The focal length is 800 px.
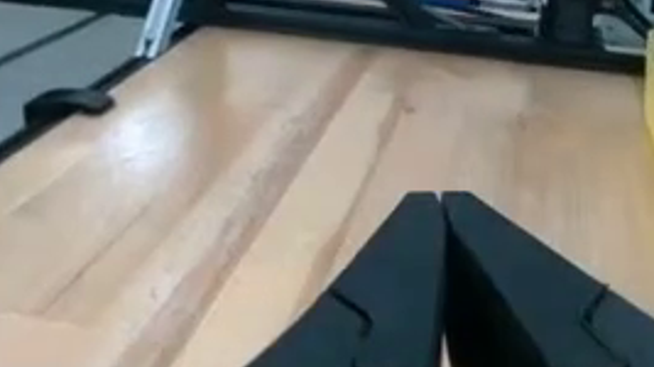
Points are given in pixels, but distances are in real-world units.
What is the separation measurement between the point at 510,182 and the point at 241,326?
19.6 centimetres

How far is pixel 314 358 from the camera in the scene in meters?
0.06

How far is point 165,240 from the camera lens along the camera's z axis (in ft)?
1.34

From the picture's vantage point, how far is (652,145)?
0.53 metres

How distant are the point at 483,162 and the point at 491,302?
0.42 metres

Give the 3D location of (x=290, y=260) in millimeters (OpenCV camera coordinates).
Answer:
(-18, 37, 399)

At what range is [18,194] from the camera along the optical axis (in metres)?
0.44

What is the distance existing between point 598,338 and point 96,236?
14.60 inches

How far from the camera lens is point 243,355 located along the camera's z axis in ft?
1.13

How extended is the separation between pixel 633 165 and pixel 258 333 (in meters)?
0.28

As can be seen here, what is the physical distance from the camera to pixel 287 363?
63 millimetres

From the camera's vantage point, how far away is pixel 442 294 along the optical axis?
0.08 metres

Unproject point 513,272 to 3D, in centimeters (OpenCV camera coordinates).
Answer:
(1.9, 0.9, 7.9)

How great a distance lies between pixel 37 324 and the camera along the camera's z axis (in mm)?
356

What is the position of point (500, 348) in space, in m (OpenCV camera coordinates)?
(0.017, 0.016, 0.077)

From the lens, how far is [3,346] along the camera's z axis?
0.34 m

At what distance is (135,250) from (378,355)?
35.2 centimetres
